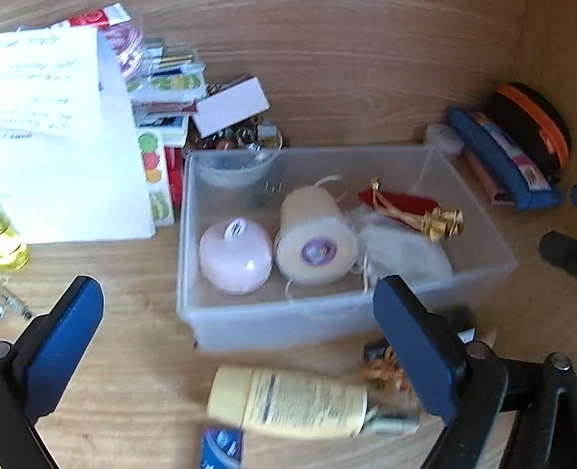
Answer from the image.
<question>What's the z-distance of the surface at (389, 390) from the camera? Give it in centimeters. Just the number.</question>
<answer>23.7</answer>
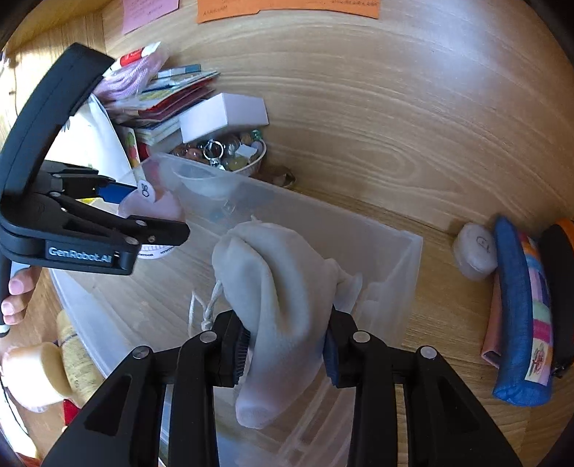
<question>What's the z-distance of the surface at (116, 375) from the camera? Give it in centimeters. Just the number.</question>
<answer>4.7</answer>
